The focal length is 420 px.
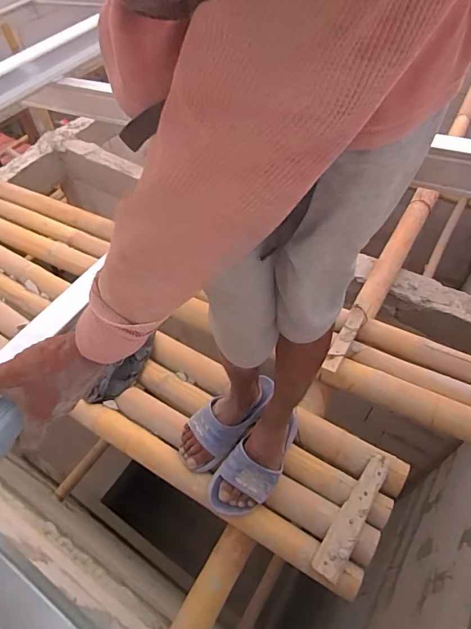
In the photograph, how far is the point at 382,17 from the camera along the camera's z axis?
15.0 cm

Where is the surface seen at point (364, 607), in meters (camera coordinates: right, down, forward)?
(0.552, 1.254, 1.809)

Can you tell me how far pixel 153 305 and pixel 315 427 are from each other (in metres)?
0.750

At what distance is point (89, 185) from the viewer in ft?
5.955

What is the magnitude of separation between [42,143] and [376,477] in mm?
1731

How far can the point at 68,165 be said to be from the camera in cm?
178.0

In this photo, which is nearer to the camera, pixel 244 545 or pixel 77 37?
pixel 244 545

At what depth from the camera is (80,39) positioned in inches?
40.19

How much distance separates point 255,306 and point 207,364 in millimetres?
553

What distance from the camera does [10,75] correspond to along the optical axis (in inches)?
39.04

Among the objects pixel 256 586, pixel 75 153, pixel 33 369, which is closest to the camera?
pixel 33 369

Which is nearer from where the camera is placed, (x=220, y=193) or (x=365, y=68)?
(x=365, y=68)

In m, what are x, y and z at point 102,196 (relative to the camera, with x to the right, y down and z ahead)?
(-0.578, -0.510, 1.831)

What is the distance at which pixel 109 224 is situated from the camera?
1362 mm

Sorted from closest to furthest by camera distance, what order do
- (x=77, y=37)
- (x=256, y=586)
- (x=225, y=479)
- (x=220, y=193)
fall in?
(x=220, y=193)
(x=225, y=479)
(x=77, y=37)
(x=256, y=586)

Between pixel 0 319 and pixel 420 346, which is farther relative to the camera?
pixel 0 319

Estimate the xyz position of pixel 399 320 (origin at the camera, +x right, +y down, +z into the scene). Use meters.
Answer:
(0.545, 0.020, 1.406)

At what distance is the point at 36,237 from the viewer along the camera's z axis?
4.510 ft

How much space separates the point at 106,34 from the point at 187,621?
952mm

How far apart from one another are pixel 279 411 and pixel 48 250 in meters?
0.936

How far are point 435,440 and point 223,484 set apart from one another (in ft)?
3.880

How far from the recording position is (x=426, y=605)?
1252 mm

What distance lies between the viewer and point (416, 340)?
1.074 m
